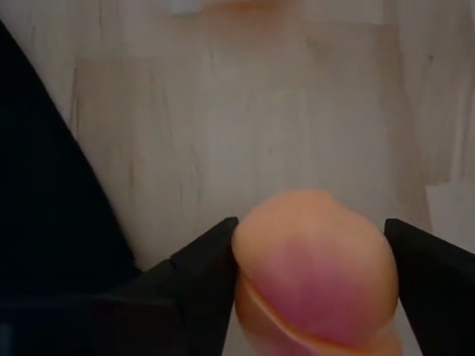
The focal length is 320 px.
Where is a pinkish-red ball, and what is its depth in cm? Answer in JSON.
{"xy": [313, 267], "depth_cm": 8.4}
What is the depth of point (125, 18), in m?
0.131
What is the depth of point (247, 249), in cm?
8.7
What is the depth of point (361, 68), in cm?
15.0
